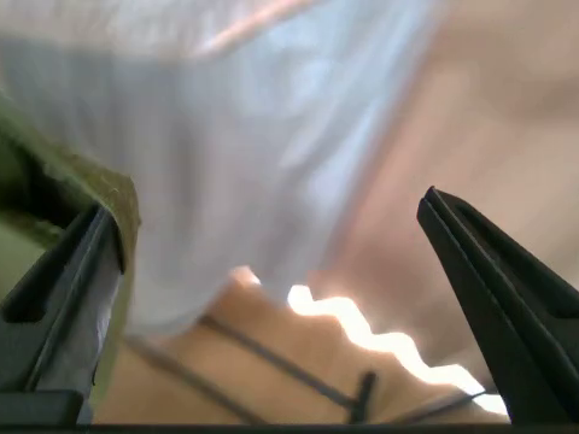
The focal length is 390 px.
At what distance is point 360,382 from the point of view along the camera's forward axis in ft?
3.31

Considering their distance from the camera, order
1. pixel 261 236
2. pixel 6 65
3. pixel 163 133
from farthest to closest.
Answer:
1. pixel 261 236
2. pixel 163 133
3. pixel 6 65

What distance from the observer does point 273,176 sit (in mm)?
499

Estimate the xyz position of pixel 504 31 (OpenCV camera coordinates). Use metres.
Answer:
(0.235, -0.204, 0.450)

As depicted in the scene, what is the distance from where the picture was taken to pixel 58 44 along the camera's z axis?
0.28 metres

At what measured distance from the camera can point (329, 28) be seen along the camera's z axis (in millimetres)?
356

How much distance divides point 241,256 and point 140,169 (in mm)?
279

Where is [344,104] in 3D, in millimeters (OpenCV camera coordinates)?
(60, -125, 442)

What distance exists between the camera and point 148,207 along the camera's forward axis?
47.2cm

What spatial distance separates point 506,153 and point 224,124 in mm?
404

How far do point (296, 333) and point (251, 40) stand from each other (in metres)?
0.83

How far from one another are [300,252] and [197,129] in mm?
345

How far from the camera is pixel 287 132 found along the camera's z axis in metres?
0.44

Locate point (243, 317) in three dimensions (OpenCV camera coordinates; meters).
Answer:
(-0.122, 0.263, 1.016)

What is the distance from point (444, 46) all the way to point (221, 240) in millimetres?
388

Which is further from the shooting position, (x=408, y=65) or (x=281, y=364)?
(x=281, y=364)

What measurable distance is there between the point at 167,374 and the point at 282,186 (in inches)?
24.82

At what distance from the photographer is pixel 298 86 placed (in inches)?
15.53

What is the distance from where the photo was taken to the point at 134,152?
1.272 ft

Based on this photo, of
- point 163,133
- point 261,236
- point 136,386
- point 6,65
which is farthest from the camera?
point 136,386

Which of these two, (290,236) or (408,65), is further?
(290,236)

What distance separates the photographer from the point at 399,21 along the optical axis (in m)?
0.38
